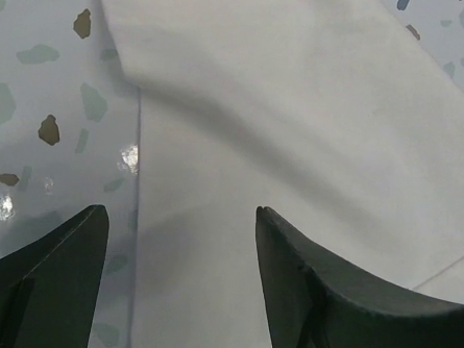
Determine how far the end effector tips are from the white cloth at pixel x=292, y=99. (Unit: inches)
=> 3.6 in from the fingertips.
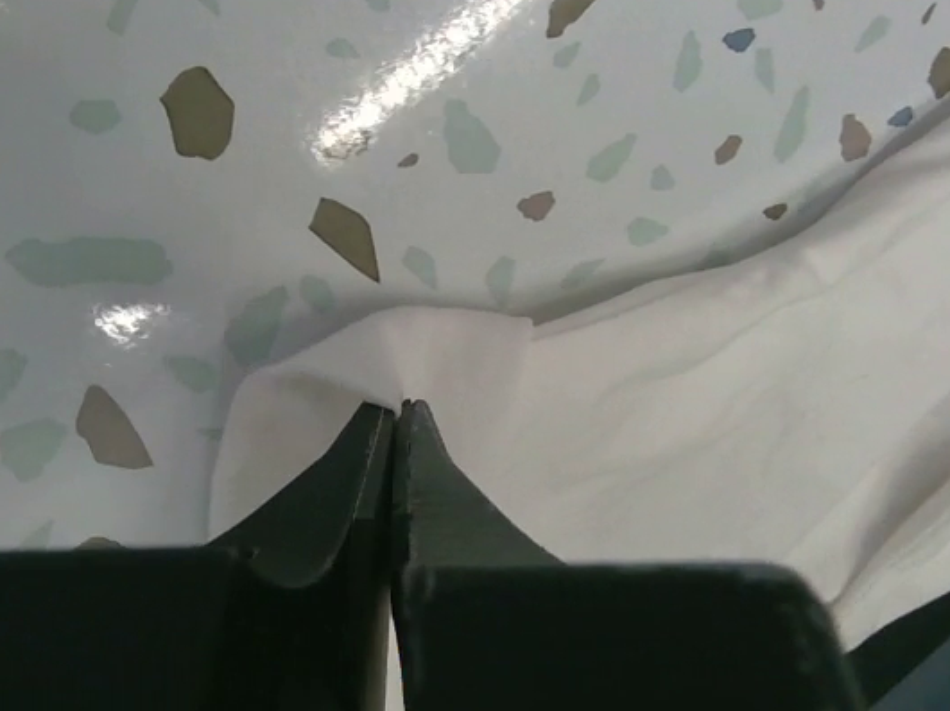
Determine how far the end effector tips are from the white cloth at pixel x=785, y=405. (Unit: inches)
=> 7.4 in from the fingertips.
